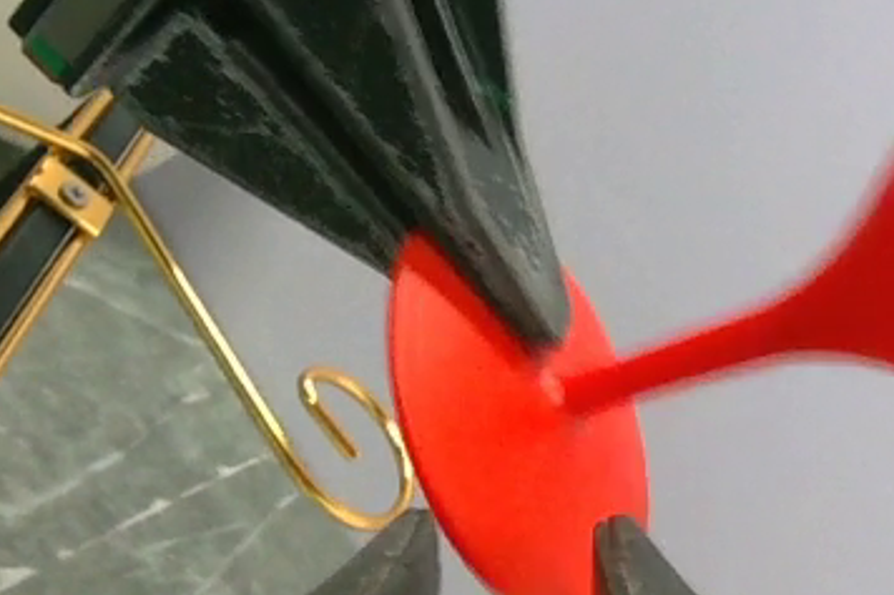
hand lateral shift for the disc @ [521, 478] (inches) = left 0.1
the disc @ [521, 478] forward offset from the jaw tips along the approach axis (inches) = 0.5
